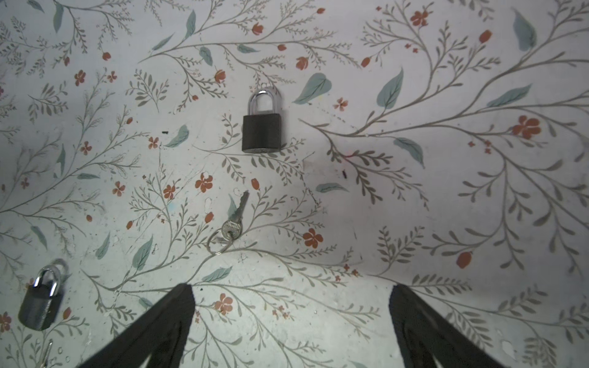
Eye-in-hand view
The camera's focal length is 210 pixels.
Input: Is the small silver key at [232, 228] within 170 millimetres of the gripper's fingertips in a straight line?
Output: yep
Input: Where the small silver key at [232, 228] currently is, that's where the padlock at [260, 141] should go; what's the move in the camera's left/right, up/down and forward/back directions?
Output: left 24 millimetres; down 65 millimetres; forward 2 millimetres
